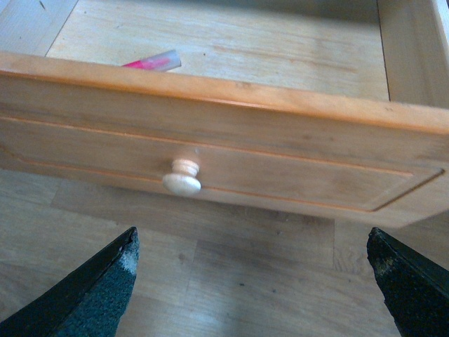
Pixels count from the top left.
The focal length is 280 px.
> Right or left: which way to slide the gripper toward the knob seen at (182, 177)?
left
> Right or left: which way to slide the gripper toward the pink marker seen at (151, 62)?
left
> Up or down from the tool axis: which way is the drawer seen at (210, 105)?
up
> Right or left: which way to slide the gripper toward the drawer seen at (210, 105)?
left
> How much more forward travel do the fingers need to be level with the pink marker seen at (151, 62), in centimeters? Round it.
20 cm
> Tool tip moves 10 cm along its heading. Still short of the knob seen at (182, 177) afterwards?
no
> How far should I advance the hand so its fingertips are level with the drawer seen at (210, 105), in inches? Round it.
2 in
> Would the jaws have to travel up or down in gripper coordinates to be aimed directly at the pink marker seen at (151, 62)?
up
